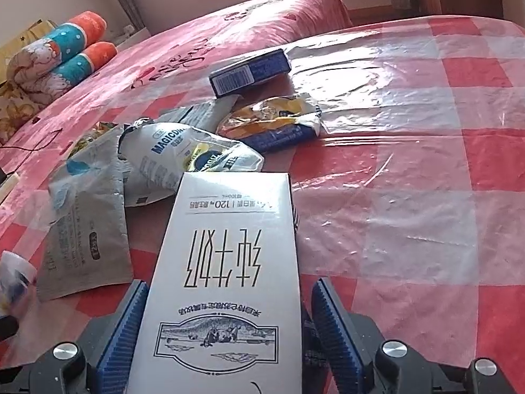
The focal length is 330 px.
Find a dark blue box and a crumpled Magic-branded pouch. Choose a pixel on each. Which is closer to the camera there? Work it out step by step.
Dark blue box: at (250, 71), depth ~ 27.3 cm
Crumpled Magic-branded pouch: at (173, 159), depth ~ 19.6 cm
Compare the depths: 19.6 < 27.3
Answer: crumpled Magic-branded pouch
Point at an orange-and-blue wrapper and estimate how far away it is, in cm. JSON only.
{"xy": [275, 120], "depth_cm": 22.6}
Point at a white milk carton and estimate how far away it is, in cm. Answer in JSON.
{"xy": [221, 319], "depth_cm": 9.9}
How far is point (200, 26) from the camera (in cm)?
136.5
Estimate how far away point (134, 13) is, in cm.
258.5
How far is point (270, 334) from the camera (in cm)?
9.4
